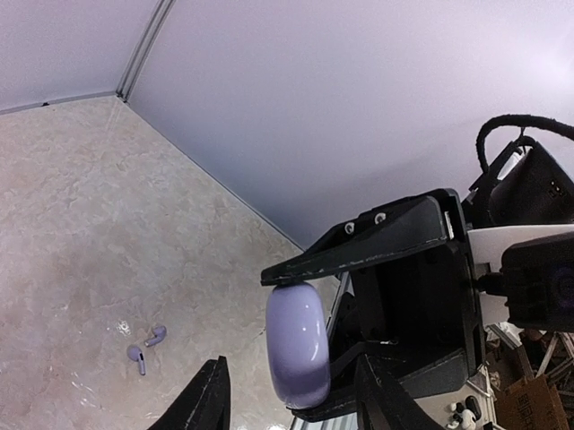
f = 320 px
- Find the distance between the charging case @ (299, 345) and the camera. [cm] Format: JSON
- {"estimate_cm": 10.0}
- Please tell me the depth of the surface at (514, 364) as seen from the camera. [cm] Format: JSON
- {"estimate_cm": 283.6}
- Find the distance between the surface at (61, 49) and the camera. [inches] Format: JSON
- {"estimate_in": 18.3}
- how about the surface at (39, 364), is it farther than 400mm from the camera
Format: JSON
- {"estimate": false}
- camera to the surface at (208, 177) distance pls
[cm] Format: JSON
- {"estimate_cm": 66.1}
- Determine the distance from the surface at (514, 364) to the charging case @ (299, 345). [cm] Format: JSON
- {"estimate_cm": 423.1}
